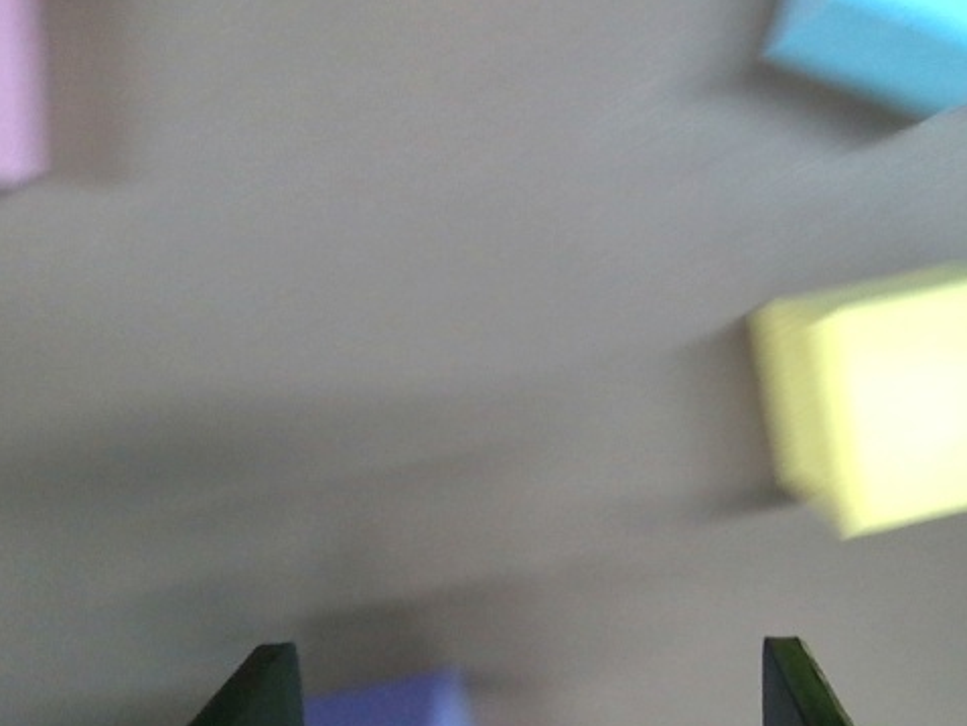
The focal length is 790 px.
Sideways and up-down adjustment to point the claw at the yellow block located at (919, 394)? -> Right by 9.8 centimetres, up by 4.8 centimetres.
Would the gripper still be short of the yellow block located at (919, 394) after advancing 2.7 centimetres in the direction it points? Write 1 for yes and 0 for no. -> 1
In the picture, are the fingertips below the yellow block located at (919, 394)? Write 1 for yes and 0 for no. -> 1.
